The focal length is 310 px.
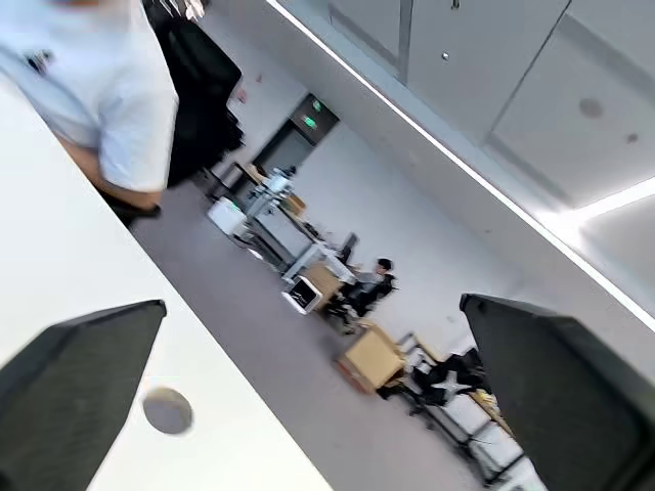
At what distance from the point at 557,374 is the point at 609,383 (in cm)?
1.0

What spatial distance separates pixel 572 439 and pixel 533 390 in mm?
11

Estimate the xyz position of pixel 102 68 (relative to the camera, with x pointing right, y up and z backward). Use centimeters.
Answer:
(-41.9, 37.4, -58.1)

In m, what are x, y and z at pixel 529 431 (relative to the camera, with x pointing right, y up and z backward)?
(0.045, -0.036, -0.068)

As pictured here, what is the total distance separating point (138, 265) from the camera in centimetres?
41.4

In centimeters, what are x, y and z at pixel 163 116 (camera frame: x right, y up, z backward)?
(-33.8, 31.4, -64.9)

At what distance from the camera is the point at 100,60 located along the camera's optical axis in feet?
1.893

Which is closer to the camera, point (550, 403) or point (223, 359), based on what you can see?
point (550, 403)

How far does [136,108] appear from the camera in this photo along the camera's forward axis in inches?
24.25

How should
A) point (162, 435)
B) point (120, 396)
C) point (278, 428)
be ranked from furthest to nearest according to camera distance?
point (278, 428) > point (162, 435) > point (120, 396)

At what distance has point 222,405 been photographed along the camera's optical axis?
1.099 feet

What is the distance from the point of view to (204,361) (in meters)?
0.364

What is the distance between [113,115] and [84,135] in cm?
8.3

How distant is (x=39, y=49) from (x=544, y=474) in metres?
0.873

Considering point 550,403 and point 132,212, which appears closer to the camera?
point 550,403

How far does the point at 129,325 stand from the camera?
0.078 meters

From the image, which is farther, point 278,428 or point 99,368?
point 278,428

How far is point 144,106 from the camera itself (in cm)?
62.0

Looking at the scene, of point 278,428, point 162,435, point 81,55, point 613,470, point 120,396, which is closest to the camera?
point 613,470

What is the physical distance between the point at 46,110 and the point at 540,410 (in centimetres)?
85.8

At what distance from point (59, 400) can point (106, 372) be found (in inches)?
0.56

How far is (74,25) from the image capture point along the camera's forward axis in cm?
55.3

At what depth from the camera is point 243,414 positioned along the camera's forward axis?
34.7 cm
